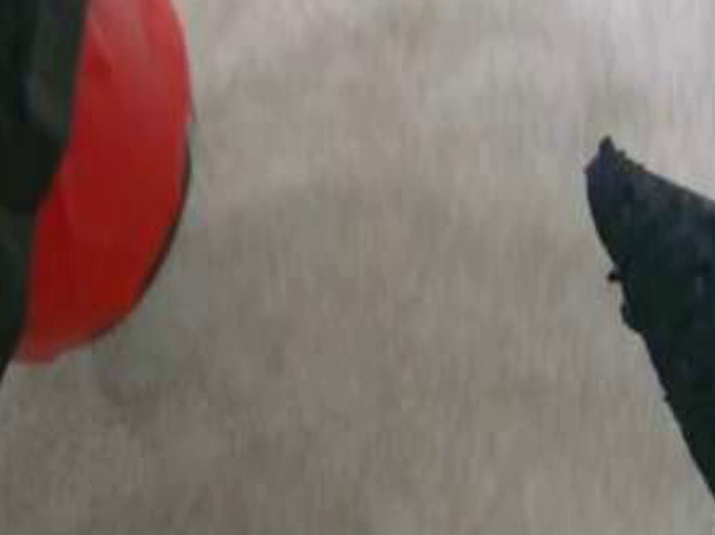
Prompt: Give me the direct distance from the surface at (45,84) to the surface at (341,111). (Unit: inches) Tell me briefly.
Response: The distance is about 13.3 inches.

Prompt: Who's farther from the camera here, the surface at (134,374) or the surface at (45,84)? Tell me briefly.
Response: That's the surface at (134,374).

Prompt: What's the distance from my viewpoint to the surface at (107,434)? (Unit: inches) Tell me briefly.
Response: 18.2 inches, roughly.

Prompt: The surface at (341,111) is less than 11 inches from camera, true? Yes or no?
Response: No.

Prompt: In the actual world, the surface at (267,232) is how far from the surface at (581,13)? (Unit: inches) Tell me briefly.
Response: 10.6 inches or so.

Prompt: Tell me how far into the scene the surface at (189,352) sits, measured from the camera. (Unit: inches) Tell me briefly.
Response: About 19.2 inches from the camera.

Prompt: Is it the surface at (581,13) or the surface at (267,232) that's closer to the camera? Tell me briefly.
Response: The closer one is the surface at (267,232).

